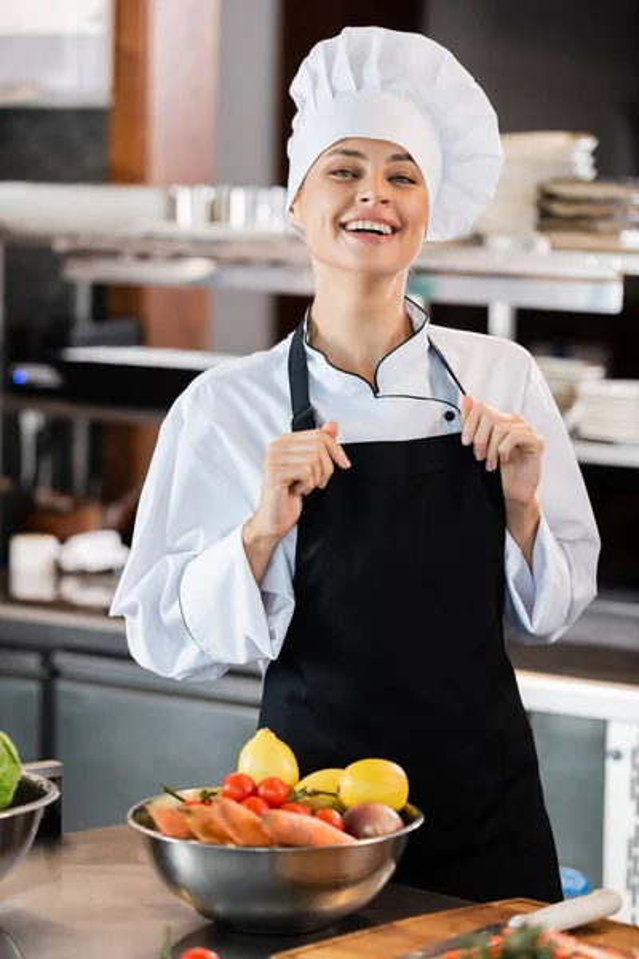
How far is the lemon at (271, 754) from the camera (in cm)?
216.6
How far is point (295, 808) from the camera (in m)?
2.047
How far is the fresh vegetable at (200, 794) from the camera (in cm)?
212.6
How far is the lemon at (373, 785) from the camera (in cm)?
210.9
